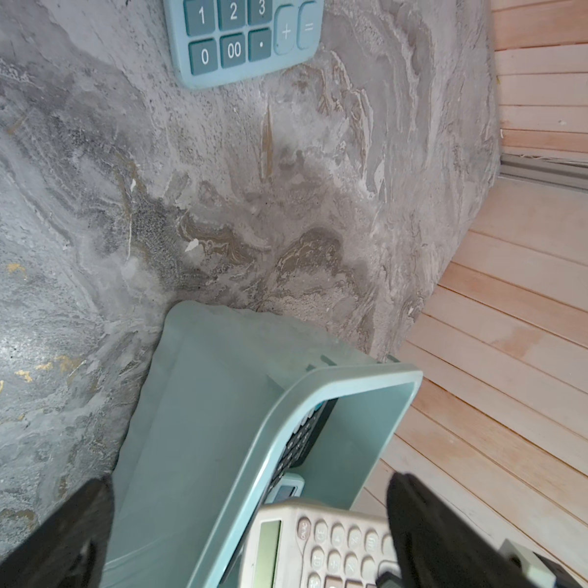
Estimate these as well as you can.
Input: Which way is the blue calculator from the fingertips, left or right, and how far (cm)?
Output: 0.9 cm left
Input: Still short of the blue calculator after the jaws advance 8 cm straight ahead? Reply YES or NO.
Output: YES
Input: How much do I need to move up or down, in my own frame, to center the gripper on the blue calculator (cm)?
Output: 12.9 cm up
